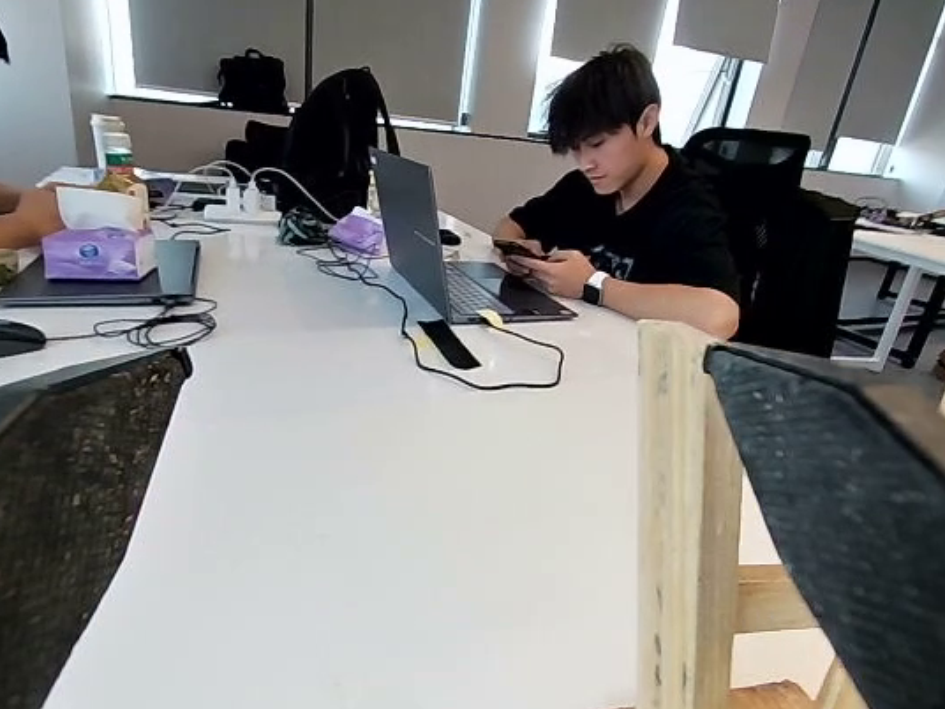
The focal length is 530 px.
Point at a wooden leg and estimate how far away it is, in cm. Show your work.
Pixel: (690, 477)
Edges: (639, 518), (740, 518)
Size in the image = 740 - 639 = 101 px
Physical size ~ 3.7 cm
Depth = focal length * physical size / size in the image = 530 * 3.7 / 101 = 19.4 cm
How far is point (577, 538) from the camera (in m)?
0.42
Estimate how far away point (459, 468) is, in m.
0.49
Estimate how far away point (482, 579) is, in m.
0.37
